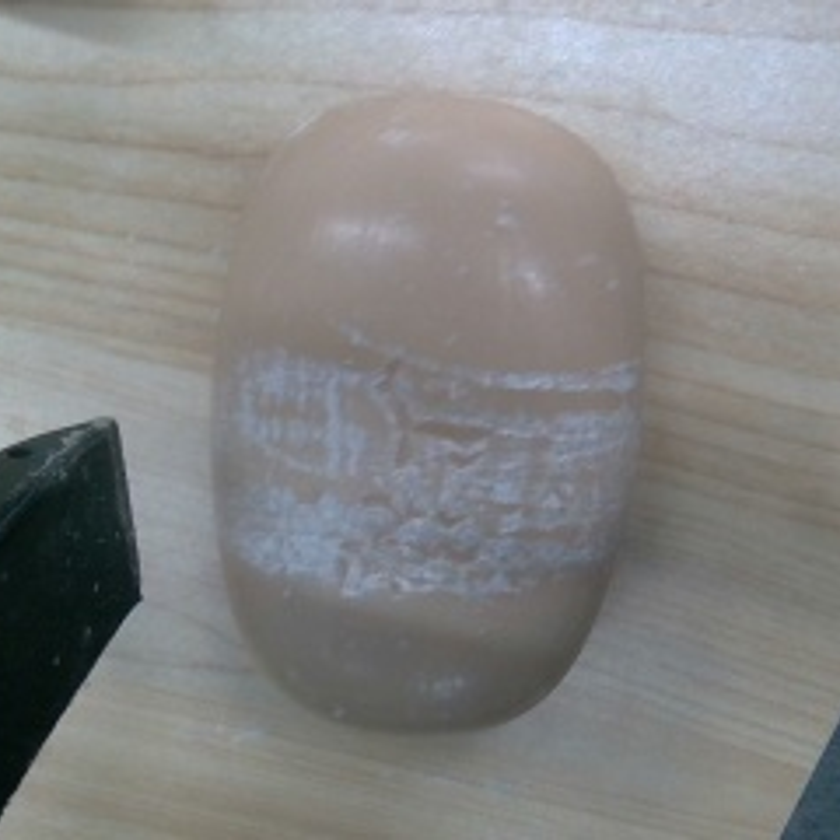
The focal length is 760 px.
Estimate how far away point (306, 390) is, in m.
0.090
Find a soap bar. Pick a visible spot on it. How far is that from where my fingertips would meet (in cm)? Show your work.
Where the fingertips would meet: at (524, 463), depth ≈ 11.2 cm
Soap bar: at (425, 372), depth ≈ 8.0 cm
Forward = object depth − fingertip depth = 8.0 − 11.2 = -3.2 cm
Right of the fingertips ≈ -1.3 cm
Down from the fingertips ≈ -1.1 cm
Straight-line distance = √(forward² + right² + down²) = √((-3.2)² + (-1.3)² + (-1.1)²) = 3.6 cm
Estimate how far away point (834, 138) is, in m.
0.107
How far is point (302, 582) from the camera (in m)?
0.100
